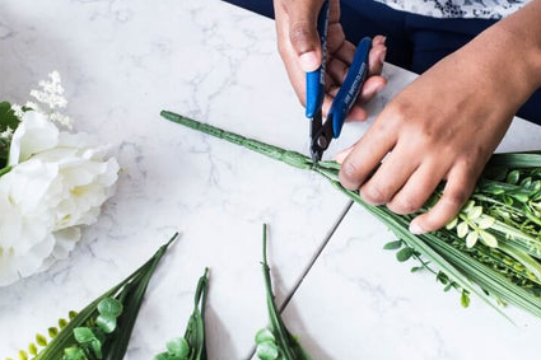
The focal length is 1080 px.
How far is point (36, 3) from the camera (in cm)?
95.0
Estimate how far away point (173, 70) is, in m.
0.920
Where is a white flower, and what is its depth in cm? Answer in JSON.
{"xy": [42, 200], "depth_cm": 75.8}
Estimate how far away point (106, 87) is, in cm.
91.2
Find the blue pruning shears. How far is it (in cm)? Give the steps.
Pixel: (343, 94)
Endpoints: (317, 162), (329, 0)
Size in the image = √((329 − 317)² + (162 − 0)²) = 162 px
Real size ≈ 12.7 cm
Distance = focal length × real size / size in the image = 1080 × 12.7 / 162 = 84.7 cm
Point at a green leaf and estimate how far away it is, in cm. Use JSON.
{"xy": [127, 319], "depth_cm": 80.6}
